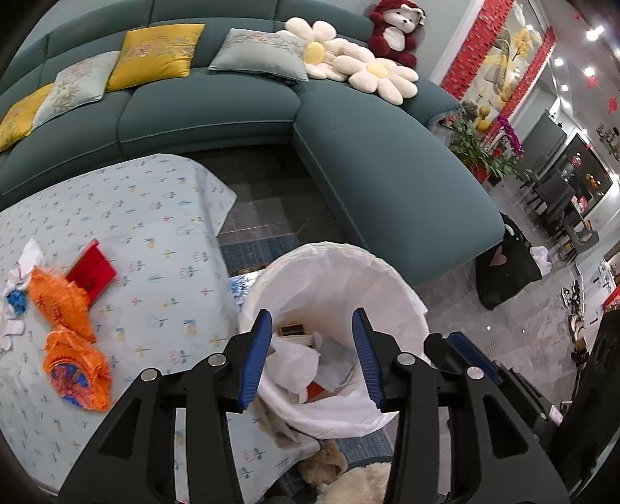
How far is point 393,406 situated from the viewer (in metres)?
0.063

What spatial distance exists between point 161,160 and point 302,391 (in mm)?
507

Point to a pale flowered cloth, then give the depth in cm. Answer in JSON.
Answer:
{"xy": [155, 232], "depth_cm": 29.1}

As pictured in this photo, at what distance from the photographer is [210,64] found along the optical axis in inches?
27.79

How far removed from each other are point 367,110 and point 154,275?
3.163ft

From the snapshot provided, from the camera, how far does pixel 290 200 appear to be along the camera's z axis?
3.342ft

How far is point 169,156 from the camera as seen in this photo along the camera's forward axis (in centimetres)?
38.5

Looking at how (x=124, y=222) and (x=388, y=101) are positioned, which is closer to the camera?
(x=124, y=222)

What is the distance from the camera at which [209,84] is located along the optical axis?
67.7 centimetres

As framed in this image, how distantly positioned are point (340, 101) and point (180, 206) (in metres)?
0.816

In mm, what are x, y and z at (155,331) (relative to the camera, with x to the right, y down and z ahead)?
(-181, 93, 225)

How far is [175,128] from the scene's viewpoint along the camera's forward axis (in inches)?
25.17

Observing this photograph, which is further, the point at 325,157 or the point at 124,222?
the point at 325,157

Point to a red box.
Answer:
(92, 269)

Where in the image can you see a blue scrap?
(17,298)

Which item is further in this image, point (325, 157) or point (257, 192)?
point (257, 192)

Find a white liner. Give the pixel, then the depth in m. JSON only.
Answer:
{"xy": [348, 271], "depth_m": 0.366}

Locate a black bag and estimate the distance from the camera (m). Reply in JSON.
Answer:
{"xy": [507, 271], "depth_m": 0.887}

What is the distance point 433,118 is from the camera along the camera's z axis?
1.083m

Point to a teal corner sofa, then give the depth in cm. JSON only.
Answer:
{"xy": [387, 163], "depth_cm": 64.5}

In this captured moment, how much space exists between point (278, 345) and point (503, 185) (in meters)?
3.567

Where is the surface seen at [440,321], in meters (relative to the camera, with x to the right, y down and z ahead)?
(0.565, 0.302, 0.900)

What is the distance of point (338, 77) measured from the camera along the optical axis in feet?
3.395
